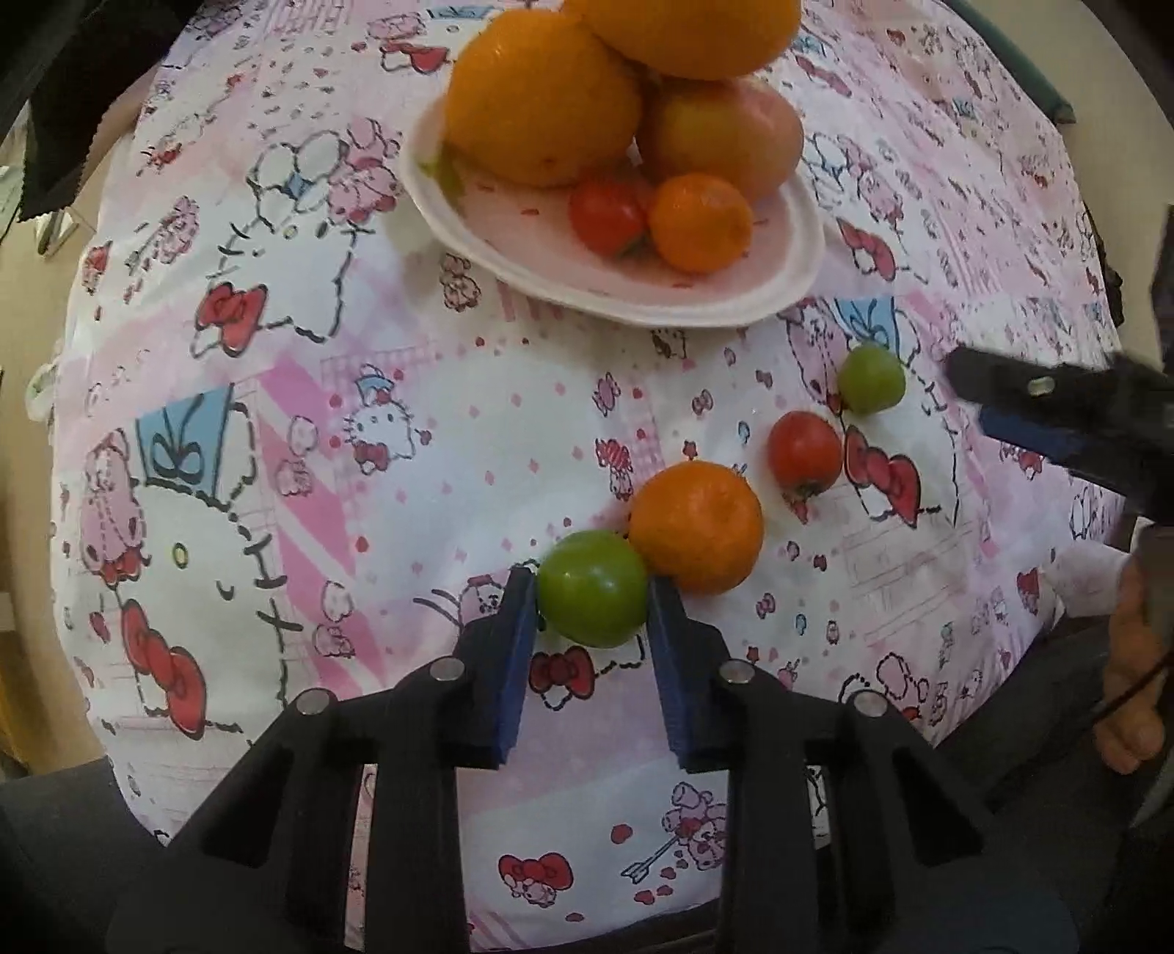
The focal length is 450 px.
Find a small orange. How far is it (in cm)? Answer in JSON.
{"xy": [695, 528], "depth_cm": 13.0}
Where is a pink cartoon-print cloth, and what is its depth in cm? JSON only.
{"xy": [315, 439], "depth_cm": 13.2}
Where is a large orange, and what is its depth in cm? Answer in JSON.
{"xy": [540, 104], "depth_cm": 12.2}
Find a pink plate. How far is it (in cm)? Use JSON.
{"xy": [511, 230], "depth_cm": 16.7}
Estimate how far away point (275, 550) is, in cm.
12.3
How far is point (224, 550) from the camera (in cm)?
11.8
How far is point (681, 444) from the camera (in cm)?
16.6
